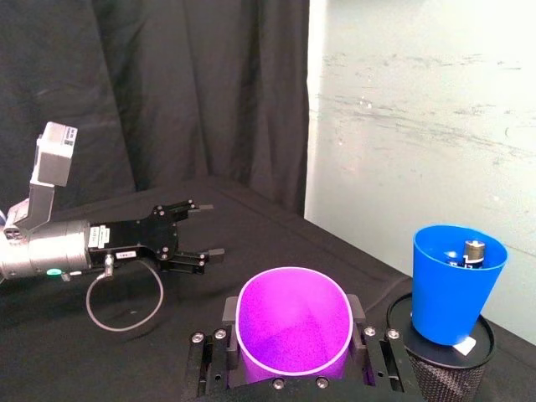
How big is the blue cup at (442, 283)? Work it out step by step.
True span ≈ 9.4 cm
Opposite edges: (419, 331), (470, 229)
Apparent span = √((470 - 419)² + (331 - 229)²) = 114 px
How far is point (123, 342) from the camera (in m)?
0.394
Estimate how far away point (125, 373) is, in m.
0.356
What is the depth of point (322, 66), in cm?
90.6
